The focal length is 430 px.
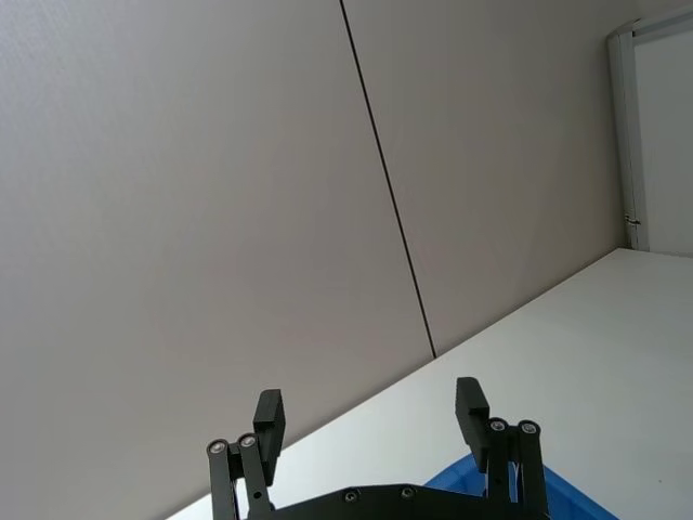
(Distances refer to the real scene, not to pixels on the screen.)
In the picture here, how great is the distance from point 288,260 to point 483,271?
0.977 feet

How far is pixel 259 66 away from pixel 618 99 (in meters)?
0.560

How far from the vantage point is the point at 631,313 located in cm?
56.5

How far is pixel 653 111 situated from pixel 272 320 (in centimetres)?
61.8

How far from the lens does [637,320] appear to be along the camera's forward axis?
550 mm

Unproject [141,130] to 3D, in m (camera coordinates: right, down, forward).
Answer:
(-0.199, -0.118, 0.407)

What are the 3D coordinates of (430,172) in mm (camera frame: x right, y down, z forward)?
(107, -106, 559)

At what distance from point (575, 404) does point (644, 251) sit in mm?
401

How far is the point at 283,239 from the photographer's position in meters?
0.486

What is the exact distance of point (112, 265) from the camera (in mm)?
412

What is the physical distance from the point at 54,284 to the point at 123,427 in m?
0.163

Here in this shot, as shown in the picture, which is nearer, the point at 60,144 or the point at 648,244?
the point at 60,144

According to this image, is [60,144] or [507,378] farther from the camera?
[507,378]

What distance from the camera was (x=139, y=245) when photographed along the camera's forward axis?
1.380ft

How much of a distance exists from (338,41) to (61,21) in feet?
0.874

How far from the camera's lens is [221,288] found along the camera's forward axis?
0.462 metres

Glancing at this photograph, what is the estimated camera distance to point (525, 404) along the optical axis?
47.0 centimetres

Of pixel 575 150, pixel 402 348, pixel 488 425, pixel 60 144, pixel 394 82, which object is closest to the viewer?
pixel 488 425

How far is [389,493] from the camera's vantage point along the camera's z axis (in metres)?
0.131

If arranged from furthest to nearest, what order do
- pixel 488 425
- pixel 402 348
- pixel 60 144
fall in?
pixel 402 348 → pixel 60 144 → pixel 488 425

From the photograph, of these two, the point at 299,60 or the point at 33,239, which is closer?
the point at 33,239

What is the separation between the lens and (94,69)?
0.384m

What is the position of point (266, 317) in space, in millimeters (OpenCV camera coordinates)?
(-93, 74, 490)
